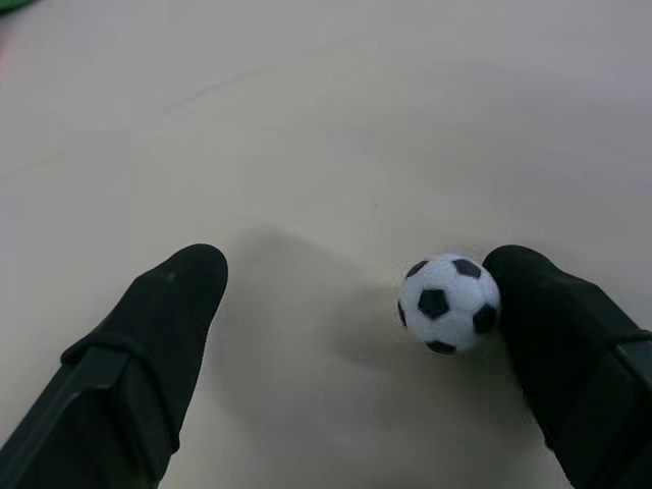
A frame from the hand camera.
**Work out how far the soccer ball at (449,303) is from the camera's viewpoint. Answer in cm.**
Approximately 8.2 cm.

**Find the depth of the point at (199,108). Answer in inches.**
7.1 in, roughly.

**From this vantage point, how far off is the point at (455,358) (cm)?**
It's roughly 9.4 cm from the lens.

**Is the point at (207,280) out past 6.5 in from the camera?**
no

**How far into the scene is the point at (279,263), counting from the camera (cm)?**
Close to 11.8 cm.

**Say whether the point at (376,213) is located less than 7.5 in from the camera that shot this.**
yes

